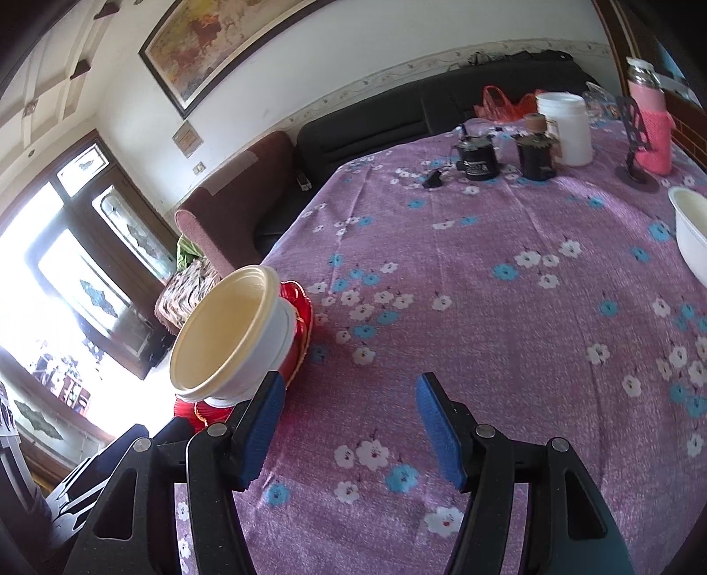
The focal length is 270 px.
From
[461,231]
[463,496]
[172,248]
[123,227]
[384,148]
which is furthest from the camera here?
[172,248]

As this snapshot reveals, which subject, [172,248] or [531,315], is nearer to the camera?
[531,315]

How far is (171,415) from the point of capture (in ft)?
5.32

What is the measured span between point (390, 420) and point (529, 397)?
0.10 metres

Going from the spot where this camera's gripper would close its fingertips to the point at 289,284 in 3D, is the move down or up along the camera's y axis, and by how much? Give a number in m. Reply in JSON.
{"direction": "up", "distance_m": 0.060}

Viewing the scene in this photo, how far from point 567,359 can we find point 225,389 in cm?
25.5

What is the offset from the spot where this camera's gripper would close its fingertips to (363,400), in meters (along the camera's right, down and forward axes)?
(0.011, 0.041, 0.083)

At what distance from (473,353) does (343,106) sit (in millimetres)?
1774

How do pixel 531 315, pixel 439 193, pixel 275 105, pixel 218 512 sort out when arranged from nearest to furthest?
pixel 218 512 → pixel 531 315 → pixel 439 193 → pixel 275 105

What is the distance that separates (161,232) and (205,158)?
1.27 metres

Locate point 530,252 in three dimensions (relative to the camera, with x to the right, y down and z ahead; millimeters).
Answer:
(180, -52, 222)

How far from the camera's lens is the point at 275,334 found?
0.678 ft

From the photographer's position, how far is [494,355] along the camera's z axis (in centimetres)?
18.2

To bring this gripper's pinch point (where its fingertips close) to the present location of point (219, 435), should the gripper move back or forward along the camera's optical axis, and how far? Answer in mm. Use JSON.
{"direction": "back", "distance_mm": 59}

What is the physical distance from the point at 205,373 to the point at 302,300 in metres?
0.13

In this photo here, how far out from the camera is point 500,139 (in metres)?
0.30

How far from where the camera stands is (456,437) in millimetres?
73

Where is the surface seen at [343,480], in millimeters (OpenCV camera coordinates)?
(-5, 130, 172)

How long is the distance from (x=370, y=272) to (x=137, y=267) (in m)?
3.16

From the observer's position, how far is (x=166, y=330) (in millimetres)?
2426

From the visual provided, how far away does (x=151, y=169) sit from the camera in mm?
2123

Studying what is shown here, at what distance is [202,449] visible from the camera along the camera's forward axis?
0.06m

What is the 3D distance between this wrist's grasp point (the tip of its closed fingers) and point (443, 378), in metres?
0.10

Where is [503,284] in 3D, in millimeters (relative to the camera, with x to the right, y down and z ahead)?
(141, -19, 218)

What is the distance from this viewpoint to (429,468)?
152 millimetres

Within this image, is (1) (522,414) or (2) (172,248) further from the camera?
(2) (172,248)

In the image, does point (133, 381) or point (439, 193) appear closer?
point (439, 193)
